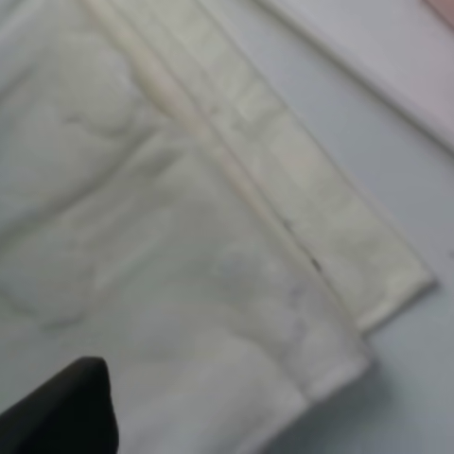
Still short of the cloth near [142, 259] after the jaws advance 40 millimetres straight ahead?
yes
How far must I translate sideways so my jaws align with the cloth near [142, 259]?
2.1 inches left
